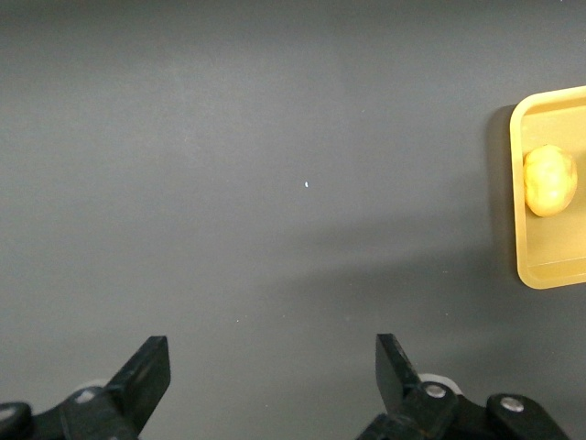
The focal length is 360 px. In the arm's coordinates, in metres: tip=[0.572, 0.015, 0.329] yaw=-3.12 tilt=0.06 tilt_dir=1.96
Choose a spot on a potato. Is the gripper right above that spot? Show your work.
Potato: pixel (549, 180)
Going straight down, the gripper lands at: (283, 235)
Gap right in the image ~ 0.337 m
Gap up in the image ~ 0.070 m
Image right, in the arm's axes = (cos(yaw), sin(yaw)) = (cos(-3.12), sin(-3.12)) = (-1.000, -0.022)
Image up, in the arm's axes = (-sin(yaw), cos(yaw)) = (0.022, -1.000)
Move = gap right * image right + gap up * image up = 0.337 * (-1.000, -0.022) + 0.070 * (0.022, -1.000) = (-0.335, -0.077) m
Target = tip + move = (0.572, 0.015) + (-0.335, -0.077) = (0.237, -0.062) m
Distance to move = sqrt((-0.335)**2 + (-0.077)**2) = 0.344 m
Lined up (within 0.02 m)? 0.344 >= 0.02, so no
